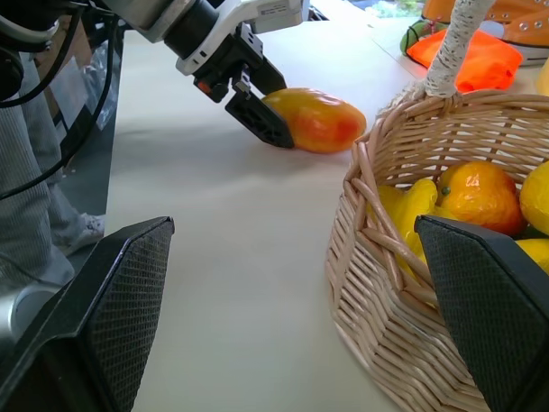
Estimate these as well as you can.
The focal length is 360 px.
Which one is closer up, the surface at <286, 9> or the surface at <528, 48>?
In this photo, of the surface at <286, 9> and the surface at <528, 48>, the one closer to the camera is the surface at <286, 9>.

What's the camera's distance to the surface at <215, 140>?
The estimated depth of the surface at <215, 140> from the camera is 0.37 meters.

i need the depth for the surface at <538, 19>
The distance from the camera to the surface at <538, 19> is 0.52 meters.

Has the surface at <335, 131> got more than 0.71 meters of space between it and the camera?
no

